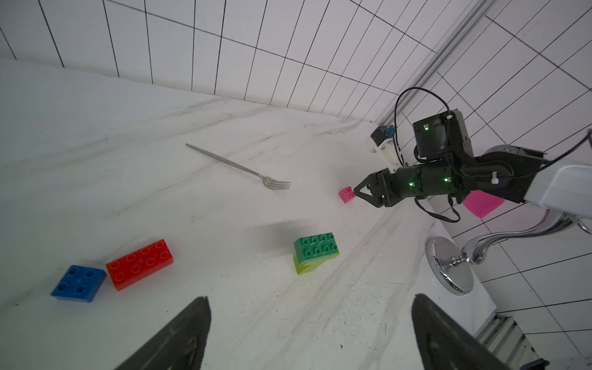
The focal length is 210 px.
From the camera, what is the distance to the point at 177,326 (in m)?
0.075

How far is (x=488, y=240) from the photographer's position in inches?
19.53

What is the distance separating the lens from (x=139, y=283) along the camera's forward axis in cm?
26.9

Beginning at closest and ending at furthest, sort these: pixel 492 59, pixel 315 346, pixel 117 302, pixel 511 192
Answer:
1. pixel 117 302
2. pixel 511 192
3. pixel 315 346
4. pixel 492 59

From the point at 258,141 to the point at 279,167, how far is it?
8.0cm

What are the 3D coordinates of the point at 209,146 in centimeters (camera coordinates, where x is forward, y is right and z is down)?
(43.1, -20.1, -7.6)

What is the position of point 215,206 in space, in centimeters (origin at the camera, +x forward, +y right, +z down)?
(37.0, -16.1, 3.4)

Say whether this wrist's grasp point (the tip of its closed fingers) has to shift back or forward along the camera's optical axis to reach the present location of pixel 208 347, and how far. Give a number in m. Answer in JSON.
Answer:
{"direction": "forward", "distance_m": 0.172}

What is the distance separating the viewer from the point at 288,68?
56.4cm

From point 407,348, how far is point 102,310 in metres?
0.481

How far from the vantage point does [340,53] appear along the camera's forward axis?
1.928 feet

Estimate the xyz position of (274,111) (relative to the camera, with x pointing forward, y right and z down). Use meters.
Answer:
(0.598, -0.092, -0.202)

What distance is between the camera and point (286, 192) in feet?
1.505

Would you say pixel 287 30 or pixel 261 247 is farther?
pixel 287 30

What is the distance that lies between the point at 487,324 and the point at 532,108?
1.790 ft

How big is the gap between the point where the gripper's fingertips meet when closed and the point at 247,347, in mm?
261

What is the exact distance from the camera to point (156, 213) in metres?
0.322

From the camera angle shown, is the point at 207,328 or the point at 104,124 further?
the point at 104,124

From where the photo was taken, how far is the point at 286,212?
0.433 metres

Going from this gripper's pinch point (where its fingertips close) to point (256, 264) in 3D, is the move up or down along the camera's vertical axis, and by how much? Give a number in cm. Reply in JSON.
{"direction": "down", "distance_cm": 7.3}

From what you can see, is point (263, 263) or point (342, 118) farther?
point (342, 118)

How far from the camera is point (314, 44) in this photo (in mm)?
541

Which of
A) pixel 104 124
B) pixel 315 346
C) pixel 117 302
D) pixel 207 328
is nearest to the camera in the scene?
pixel 207 328

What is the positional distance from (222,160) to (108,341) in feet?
0.955

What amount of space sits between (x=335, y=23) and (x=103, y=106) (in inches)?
20.59

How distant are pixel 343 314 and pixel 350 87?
24.40 inches

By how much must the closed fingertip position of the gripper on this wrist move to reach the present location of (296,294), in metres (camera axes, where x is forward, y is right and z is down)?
(0.258, -0.017, 0.123)
